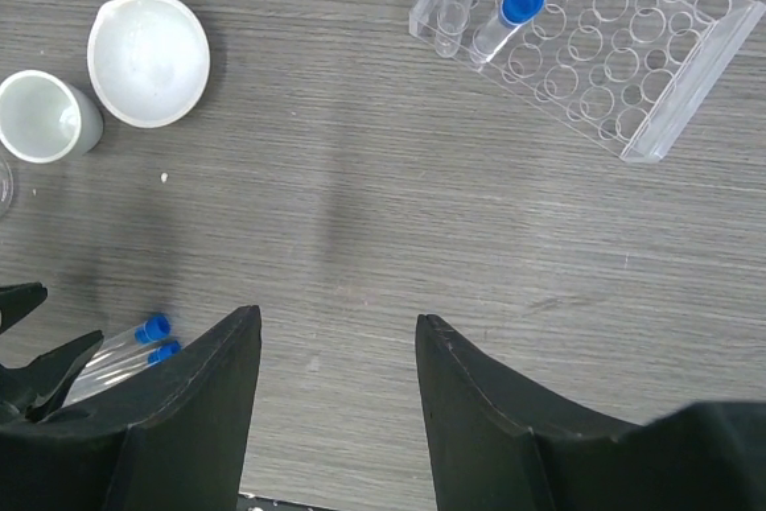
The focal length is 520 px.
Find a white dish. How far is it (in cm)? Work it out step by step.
Pixel: (148, 42)
Endpoints: (87, 60), (209, 60)
Size in pixels = 209 - 87 = 122 px
True size ≈ 6.4 cm
Depth = focal length × true size / size in pixels = 520 × 6.4 / 122 = 27.3 cm
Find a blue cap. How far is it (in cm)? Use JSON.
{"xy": [523, 0], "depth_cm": 17.9}
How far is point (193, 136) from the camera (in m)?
0.285
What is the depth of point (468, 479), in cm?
8.7
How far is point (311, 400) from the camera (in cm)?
30.6
